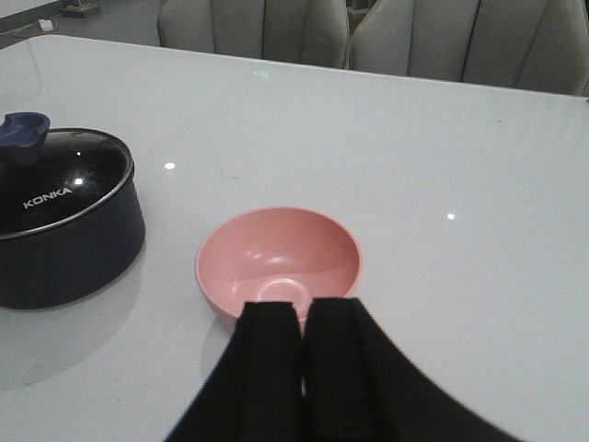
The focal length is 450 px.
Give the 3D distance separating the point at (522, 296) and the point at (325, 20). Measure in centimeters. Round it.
82
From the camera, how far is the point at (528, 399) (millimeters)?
328
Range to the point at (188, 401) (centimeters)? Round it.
33
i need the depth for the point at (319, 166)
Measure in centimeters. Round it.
58
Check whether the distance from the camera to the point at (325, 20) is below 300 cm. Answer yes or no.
yes
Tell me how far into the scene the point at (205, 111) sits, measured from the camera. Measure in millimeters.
718
